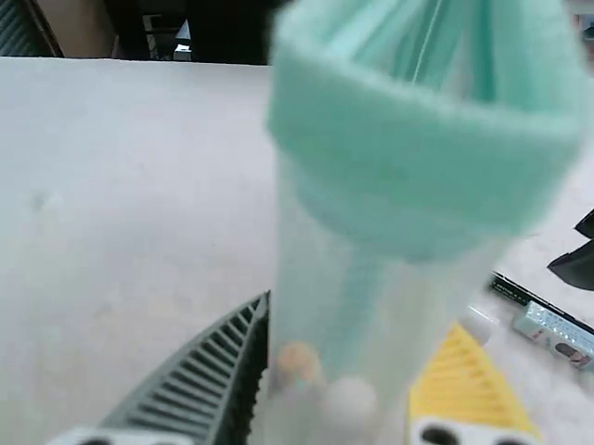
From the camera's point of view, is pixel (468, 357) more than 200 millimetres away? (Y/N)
N.
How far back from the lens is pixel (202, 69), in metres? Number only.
0.430
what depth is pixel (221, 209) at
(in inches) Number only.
12.2
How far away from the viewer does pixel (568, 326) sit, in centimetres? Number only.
25.1
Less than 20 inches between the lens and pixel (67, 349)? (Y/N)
Y.
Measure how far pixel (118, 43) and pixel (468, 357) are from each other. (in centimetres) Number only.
134.4
